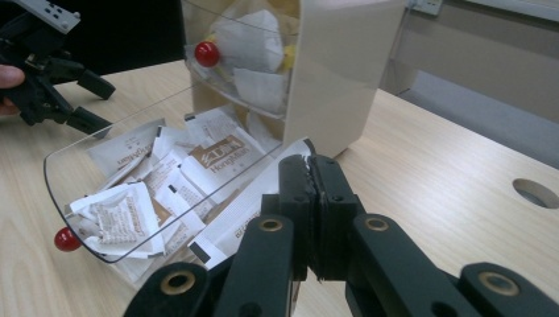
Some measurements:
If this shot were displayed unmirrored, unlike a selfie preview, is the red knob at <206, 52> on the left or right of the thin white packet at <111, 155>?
right
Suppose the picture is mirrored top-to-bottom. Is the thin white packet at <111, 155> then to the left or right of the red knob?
left
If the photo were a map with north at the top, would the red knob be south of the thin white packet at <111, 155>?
no
